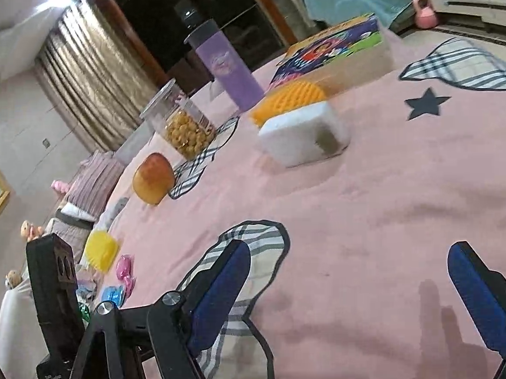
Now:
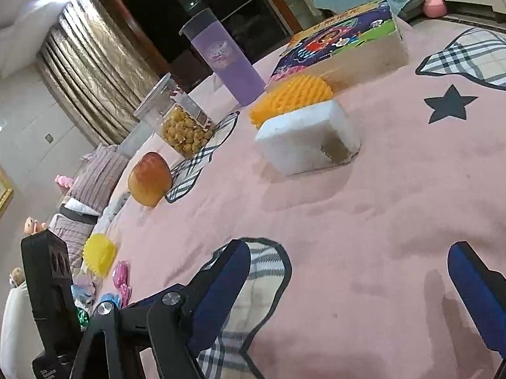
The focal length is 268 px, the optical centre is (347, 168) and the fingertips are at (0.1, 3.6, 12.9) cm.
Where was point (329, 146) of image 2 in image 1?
[322, 140]
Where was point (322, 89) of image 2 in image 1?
[316, 93]
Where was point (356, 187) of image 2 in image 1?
[345, 173]
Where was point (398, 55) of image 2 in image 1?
[384, 64]
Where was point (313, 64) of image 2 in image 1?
[309, 72]
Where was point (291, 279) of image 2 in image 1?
[289, 250]
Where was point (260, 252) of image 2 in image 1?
[262, 231]
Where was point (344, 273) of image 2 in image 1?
[335, 241]
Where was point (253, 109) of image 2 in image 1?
[254, 111]
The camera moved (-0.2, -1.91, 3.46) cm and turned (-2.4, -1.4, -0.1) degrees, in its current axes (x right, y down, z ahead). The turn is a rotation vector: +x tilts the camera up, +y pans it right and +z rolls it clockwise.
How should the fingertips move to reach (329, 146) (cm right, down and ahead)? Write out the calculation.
Match in image 1: (322, 140)
Lens distortion: small
With the camera's turn undone = (322, 140) rotated by (2.4, 1.4, 0.1) degrees = (329, 129)
Disparity in y = 129 − 146 = -17 px
Pixels from centre = 129 − 168 = -39 px
Depth = (focal length × move down − pixels from centre × move ahead) / disparity = (268 × (-1.91) − (-39) × 3.46) / (-17) = (-511.88 − (-134.94)) / (-17) = -376.94 / (-17) = 22.2 cm
Right of the camera = (x − centre x) × depth / focal length = (329 − 347) × 22.2 / 268 = -1.5 cm
Down from the camera = (y − centre y) × depth / focal length = (146 − 168) × 22.2 / 268 = -1.8 cm
Offset = (right, down, depth) − fingertips = (-1.5, -1.8, 22.2) − (0.1, 3.6, 12.9) = (-1.6, -5.4, 9.3) cm
Is that point where the fingertips would close? no
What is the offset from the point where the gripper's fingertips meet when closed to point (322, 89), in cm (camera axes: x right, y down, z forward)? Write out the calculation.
Match in image 1: (316, 93)
Lens distortion: small
With the camera's turn undone = (316, 93) rotated by (2.4, 1.4, 0.1) degrees = (322, 81)
Disparity in y = 81 − 89 = -8 px, too small to triangulate
Estimated depth ≈ 26.0 cm
Right of the camera ≈ -2.5 cm
Down from the camera ≈ -8.0 cm
Offset = (right, down, depth) − fingertips = (-2.5, -8.0, 26.0) − (0.1, 3.6, 12.9) = (-2.6, -11.6, 13.1) cm
Is that point where the fingertips would close? no
